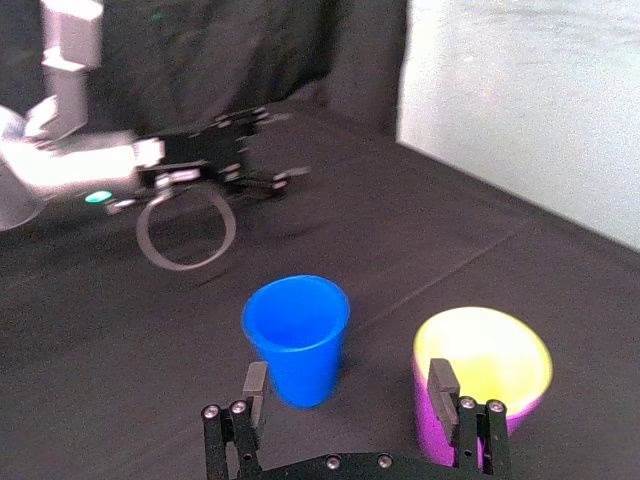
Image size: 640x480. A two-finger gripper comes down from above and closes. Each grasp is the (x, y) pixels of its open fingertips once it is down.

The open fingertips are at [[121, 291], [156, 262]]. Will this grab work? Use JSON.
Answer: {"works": false, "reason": "finger_hits_object"}

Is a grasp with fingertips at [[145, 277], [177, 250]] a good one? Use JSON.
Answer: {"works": true}

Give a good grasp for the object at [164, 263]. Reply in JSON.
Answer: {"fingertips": [[148, 272], [173, 255]]}

